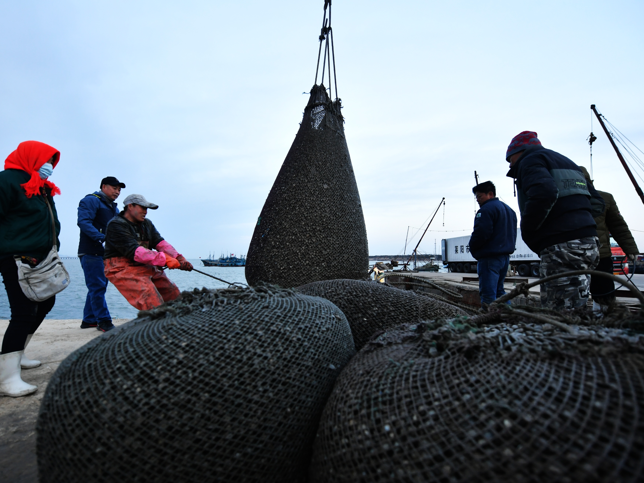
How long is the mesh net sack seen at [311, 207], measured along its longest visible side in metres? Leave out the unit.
1.66
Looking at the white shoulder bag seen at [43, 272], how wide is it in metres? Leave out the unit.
0.37
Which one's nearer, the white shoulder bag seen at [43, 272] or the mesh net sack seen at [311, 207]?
white shoulder bag
